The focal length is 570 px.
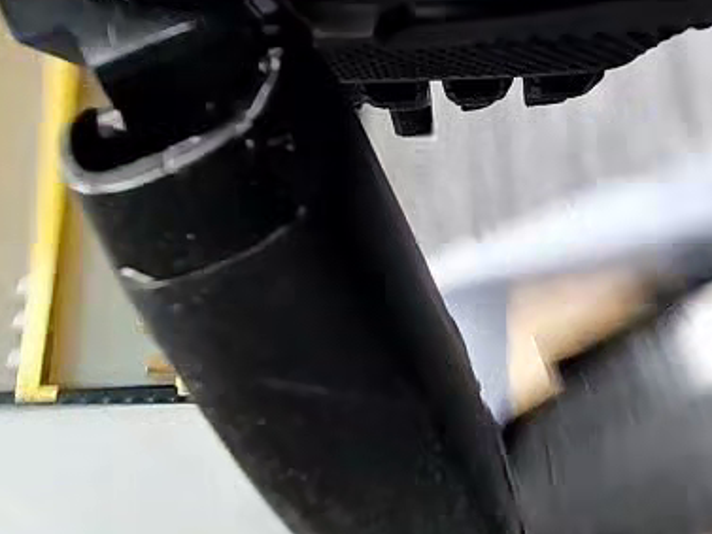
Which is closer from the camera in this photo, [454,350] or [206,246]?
[206,246]

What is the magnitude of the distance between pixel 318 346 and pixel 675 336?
33.6 cm

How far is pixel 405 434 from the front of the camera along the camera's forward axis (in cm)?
7.4

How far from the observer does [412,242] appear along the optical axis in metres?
0.072

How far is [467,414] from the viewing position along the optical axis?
8.0cm

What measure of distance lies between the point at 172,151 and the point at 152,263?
0.45 inches

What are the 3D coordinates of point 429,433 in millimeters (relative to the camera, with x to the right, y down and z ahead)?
(10, 22, 75)

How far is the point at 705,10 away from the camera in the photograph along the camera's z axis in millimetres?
56

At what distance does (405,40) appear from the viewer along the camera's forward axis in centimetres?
6.0

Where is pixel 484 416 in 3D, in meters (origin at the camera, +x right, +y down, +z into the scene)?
(0.020, 0.023, 0.086)

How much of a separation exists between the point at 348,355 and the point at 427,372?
0.012 metres

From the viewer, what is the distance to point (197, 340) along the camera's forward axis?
2.51 inches

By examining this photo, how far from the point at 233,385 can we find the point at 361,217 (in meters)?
0.024

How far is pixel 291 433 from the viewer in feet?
0.236

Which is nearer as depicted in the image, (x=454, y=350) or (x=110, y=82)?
(x=110, y=82)

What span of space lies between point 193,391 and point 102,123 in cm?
3.2

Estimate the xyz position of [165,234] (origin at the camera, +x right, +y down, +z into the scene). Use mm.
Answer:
(-18, -3, 56)

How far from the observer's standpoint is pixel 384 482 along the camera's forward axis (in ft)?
0.256

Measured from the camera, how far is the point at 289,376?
0.067 m
